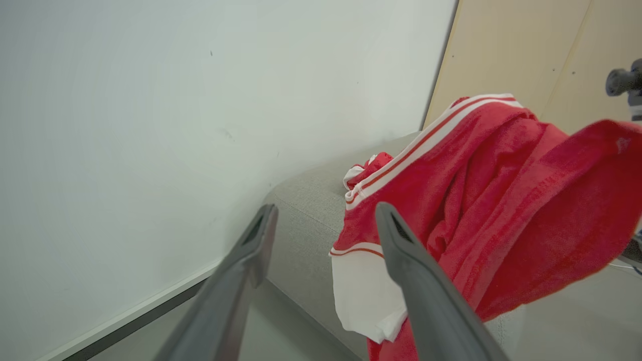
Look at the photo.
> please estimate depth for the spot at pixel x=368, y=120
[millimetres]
1047
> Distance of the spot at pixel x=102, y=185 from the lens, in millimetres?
409
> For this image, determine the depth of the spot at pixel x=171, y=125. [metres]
0.465
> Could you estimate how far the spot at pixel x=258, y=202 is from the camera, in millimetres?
727
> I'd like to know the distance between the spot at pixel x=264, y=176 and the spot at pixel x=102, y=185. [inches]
14.5
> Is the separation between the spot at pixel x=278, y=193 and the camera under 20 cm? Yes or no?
no
